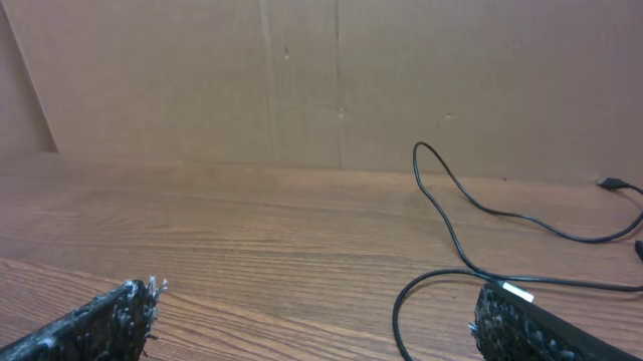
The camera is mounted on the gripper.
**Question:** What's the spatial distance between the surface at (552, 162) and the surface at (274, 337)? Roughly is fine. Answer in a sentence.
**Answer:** The real-world distance between the surface at (552, 162) and the surface at (274, 337) is approximately 52 centimetres.

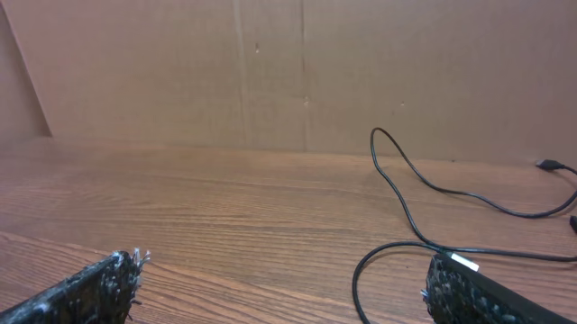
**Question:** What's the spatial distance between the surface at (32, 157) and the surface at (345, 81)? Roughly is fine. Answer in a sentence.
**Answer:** The real-world distance between the surface at (32, 157) and the surface at (345, 81) is approximately 81 centimetres.

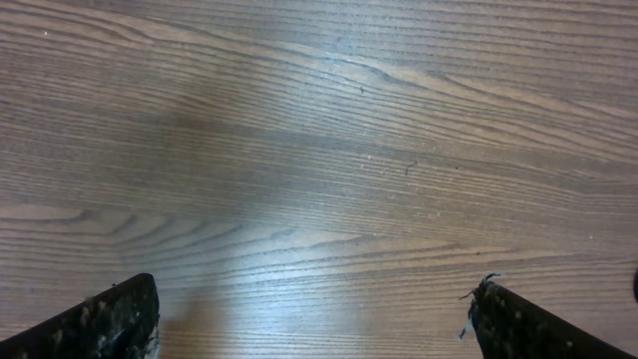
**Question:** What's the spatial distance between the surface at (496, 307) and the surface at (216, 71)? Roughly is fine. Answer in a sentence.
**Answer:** The real-world distance between the surface at (496, 307) and the surface at (216, 71) is approximately 26 centimetres.

